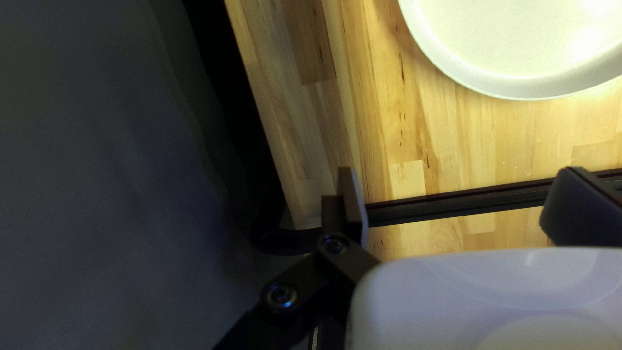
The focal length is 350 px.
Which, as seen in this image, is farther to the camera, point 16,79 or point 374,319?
point 16,79

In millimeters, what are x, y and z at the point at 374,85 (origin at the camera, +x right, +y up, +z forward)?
(61, 92, 324)

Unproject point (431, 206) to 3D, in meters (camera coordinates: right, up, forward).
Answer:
(0.128, -0.024, 0.362)

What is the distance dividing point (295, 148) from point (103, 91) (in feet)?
0.594

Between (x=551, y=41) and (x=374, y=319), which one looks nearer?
(x=374, y=319)

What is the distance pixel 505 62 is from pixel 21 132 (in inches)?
14.83

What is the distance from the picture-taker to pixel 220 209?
449 mm

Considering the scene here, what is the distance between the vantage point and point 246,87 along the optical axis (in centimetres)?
35.6

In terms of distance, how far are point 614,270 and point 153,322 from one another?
13.44 inches

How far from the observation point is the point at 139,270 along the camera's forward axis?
0.312 meters

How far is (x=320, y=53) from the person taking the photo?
316 millimetres

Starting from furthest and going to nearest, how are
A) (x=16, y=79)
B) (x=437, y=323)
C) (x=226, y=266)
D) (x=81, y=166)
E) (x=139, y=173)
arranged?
1. (x=226, y=266)
2. (x=139, y=173)
3. (x=81, y=166)
4. (x=16, y=79)
5. (x=437, y=323)

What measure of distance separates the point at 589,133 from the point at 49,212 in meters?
0.459

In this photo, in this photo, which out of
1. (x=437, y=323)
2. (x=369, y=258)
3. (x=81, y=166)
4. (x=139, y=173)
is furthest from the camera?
(x=139, y=173)

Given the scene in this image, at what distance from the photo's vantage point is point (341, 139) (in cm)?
35.3

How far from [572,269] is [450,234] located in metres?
0.341

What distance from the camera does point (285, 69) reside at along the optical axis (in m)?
0.326

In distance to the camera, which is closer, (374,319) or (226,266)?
(374,319)

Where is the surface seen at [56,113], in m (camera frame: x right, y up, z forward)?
(-0.188, 0.052, 0.256)

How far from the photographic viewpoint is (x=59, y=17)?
268 millimetres

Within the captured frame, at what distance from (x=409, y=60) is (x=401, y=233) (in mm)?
192

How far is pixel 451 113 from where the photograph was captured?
32.9 cm

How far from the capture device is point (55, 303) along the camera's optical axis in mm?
240
